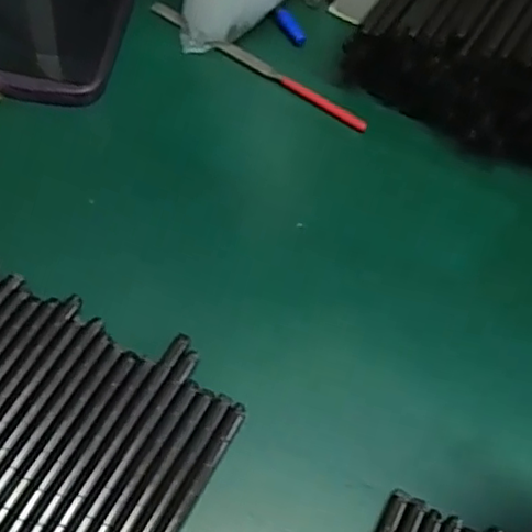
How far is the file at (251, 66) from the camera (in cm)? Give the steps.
Opposite edges: (152, 5), (366, 129)
True span: about 14.7 cm
Span in pixels = sqrt((366 - 152)^2 + (129 - 5)^2) = 247 px
Focal length: about 710 px
Distance from the camera = focal length * true span / span in pixels = 710 * 14.7 / 247 = 42.3 cm
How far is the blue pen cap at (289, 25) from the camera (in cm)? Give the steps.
Opposite edges: (276, 10), (304, 44)
True span: about 2.7 cm
Span in pixels = sqrt((304 - 276)^2 + (44 - 10)^2) = 44 px
Distance from the camera = focal length * true span / span in pixels = 710 * 2.7 / 44 = 43.6 cm
